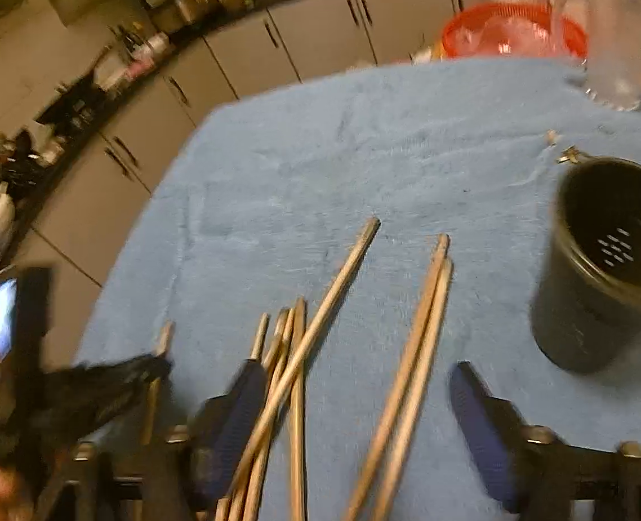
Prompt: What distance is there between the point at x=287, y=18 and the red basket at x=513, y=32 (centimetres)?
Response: 104.2

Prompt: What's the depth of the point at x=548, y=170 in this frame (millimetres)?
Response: 239

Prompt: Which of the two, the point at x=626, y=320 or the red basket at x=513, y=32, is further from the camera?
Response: red basket at x=513, y=32

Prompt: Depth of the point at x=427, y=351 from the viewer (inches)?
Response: 7.6

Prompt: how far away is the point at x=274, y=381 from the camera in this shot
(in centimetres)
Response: 21.6

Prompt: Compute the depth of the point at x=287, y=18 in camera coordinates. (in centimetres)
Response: 118.4

